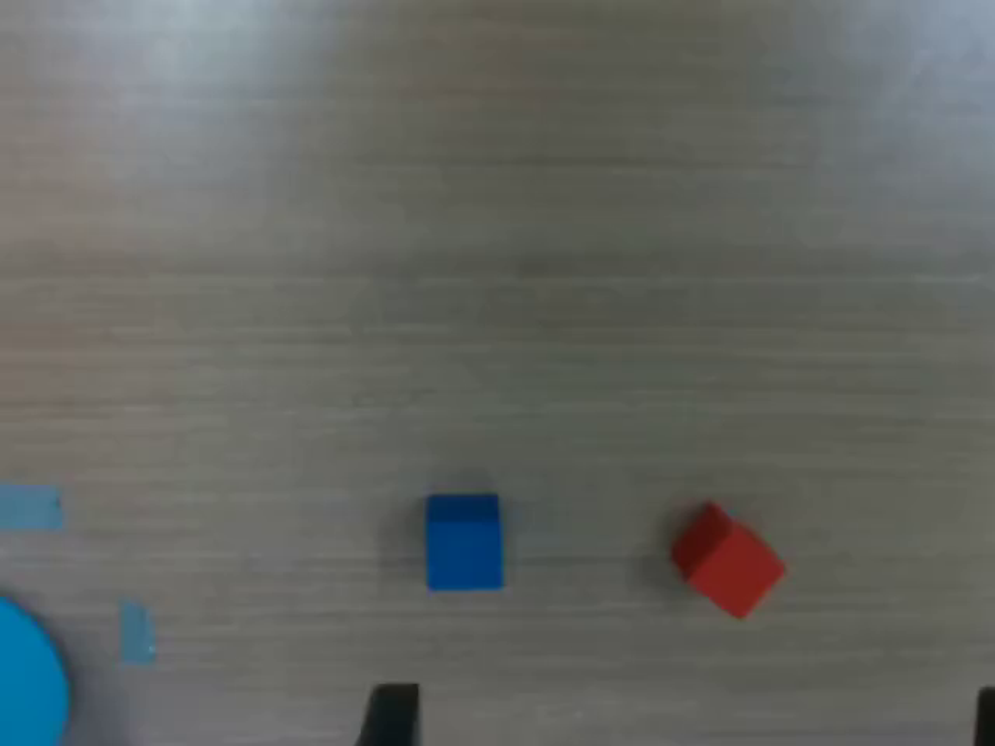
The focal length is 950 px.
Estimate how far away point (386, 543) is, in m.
0.346
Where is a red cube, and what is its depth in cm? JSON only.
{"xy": [720, 555], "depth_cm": 32.7}
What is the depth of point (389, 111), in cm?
31.3
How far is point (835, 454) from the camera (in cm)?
35.0
